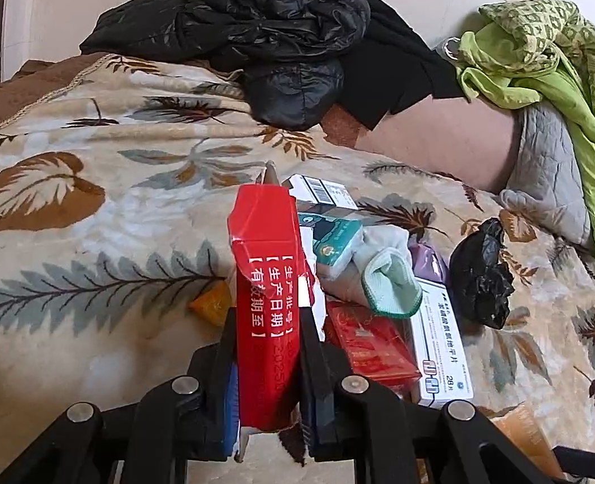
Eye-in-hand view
sensor-to-grey quilted cushion near (549, 168) distance - 23.5 inches
distance camera to the red carton near (269, 292) - 3.4 inches
distance camera to the surface at (303, 208) - 11.9 inches
the surface at (528, 43) minus the surface at (33, 140) depth - 10.9 inches
